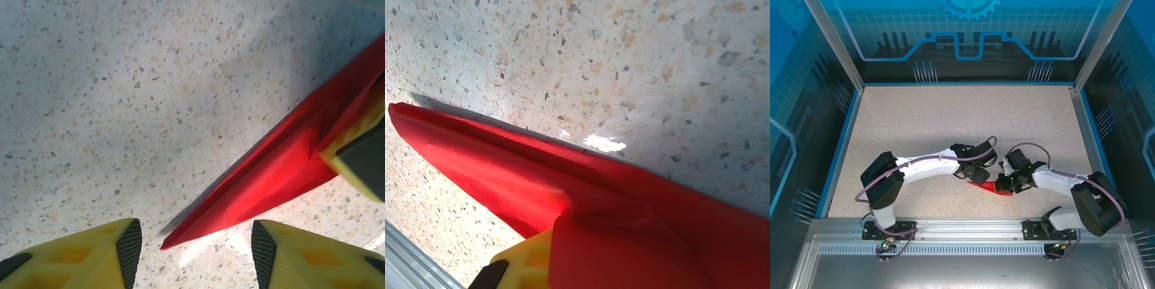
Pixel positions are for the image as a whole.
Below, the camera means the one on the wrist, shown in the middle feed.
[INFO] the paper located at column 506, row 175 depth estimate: 92 millimeters
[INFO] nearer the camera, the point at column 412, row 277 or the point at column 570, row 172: the point at column 570, row 172
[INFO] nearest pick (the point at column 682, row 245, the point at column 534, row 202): the point at column 682, row 245
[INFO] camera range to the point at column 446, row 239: 171 millimeters
